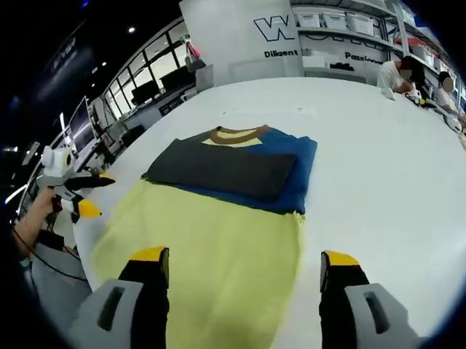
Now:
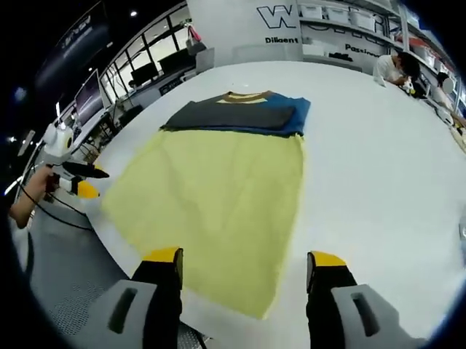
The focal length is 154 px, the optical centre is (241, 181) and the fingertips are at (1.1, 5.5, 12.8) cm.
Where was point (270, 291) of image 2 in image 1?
out of view
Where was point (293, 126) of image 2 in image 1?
[292, 194]
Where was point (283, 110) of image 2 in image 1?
[281, 163]
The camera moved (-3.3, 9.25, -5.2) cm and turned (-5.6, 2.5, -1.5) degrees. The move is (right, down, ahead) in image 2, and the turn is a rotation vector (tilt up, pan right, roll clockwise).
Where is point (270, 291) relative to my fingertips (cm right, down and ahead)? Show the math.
Same point in image 1: out of view, so can't triangulate
Depth ~ 10.9 cm
Right of the camera ~ 2.6 cm
Down from the camera ~ 9.7 cm
Offset = (right, down, depth) - fingertips = (2.6, 9.7, 10.9) - (1.1, 5.5, 12.8) = (1.5, 4.2, -1.9) cm
Between the fingers? no
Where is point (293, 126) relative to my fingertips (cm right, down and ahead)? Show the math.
Same point in image 1: (292, 194)
Lens distortion: too large to triangulate
Depth ~ 23.4 cm
Right of the camera ~ 8.7 cm
Down from the camera ~ -9.2 cm
Offset = (right, down, depth) - fingertips = (8.7, -9.2, 23.4) - (1.1, 5.5, 12.8) = (7.6, -14.7, 10.6) cm
Between the fingers? no
